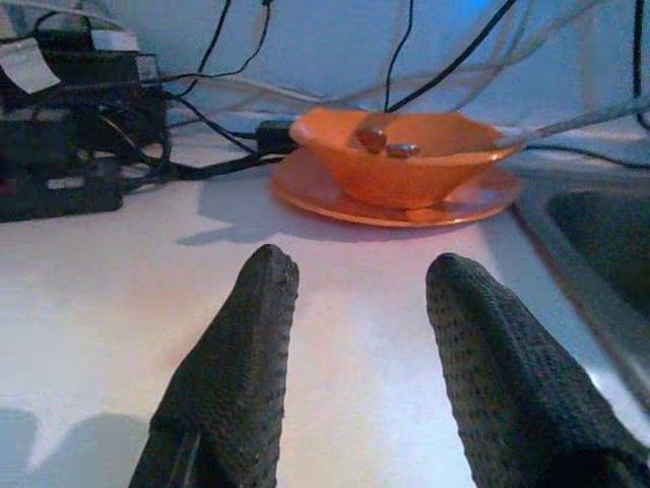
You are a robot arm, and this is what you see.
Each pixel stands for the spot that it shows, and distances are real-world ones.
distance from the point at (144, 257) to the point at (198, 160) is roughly 20.9 cm
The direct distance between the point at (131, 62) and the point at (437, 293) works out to 50.8 cm.
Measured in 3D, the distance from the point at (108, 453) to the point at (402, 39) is 47.9 cm.
